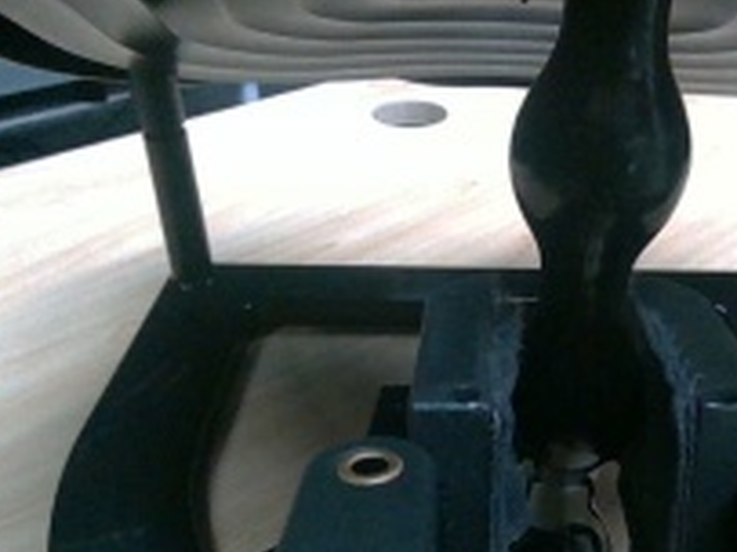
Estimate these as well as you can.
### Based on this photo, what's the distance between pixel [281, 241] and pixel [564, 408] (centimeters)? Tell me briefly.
Around 31.4 cm.

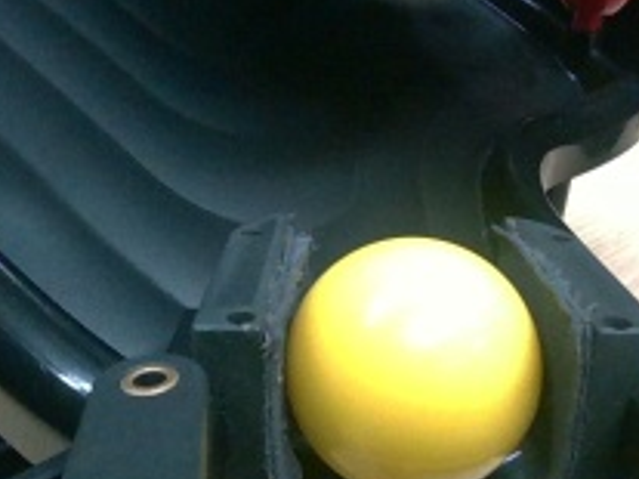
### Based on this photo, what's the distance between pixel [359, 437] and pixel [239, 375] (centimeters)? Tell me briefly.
Around 1.7 cm.

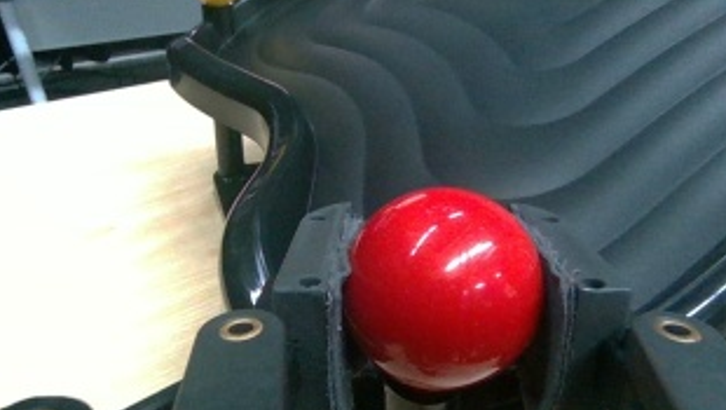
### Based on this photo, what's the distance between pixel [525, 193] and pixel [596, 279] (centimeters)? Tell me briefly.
Around 8.7 cm.

